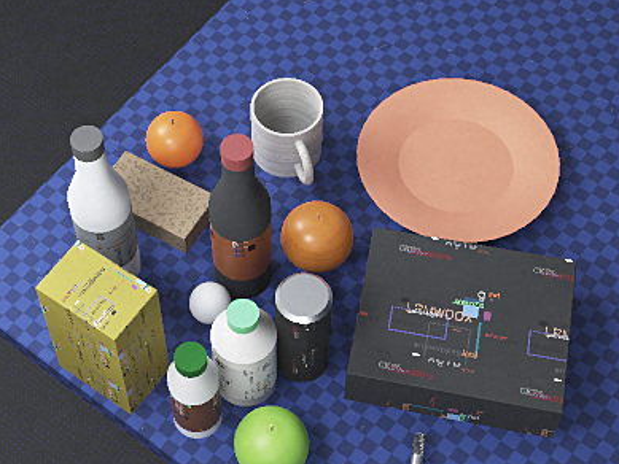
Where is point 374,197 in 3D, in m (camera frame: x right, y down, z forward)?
(0.069, -0.036, 1.430)

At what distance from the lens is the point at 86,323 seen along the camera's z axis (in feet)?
3.89

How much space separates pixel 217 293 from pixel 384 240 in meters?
0.17

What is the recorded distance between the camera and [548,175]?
145.2cm

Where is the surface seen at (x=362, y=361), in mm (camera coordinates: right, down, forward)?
(49, 123, 1285)

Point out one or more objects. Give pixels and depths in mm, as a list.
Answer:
- box [105, 326]: 1181 mm
- can [303, 326]: 1230 mm
- bottle [245, 353]: 1237 mm
- ball [209, 302]: 1336 mm

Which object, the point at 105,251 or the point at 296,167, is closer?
the point at 105,251

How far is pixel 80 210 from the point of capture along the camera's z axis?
1.27 m

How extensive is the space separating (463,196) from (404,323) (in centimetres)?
20.5

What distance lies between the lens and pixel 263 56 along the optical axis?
1553 millimetres

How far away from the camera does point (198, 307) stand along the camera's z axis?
133.9cm

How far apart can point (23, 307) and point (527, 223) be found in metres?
0.53

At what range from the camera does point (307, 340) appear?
4.119 feet

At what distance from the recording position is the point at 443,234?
141.0cm

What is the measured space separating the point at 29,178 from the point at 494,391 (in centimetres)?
121.4

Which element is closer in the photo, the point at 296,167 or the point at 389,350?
the point at 389,350

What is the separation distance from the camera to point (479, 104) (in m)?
1.51
